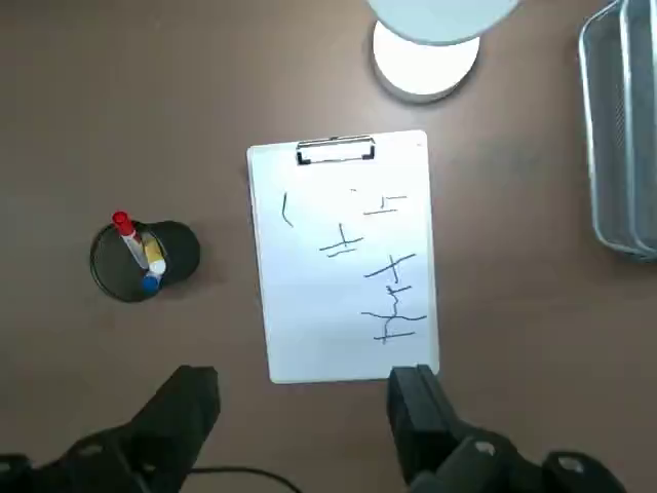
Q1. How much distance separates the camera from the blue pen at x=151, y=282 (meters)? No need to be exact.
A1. About 0.39 m.

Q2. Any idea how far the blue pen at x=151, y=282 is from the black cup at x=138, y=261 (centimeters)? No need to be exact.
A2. About 11 cm apart.

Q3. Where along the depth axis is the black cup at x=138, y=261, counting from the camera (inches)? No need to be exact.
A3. I'd estimate 19 in.

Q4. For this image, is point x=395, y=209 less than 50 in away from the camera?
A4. Yes

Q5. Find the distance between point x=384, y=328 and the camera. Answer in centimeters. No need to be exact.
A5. Its depth is about 51 cm.

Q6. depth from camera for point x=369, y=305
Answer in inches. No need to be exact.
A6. It's about 20 in away.

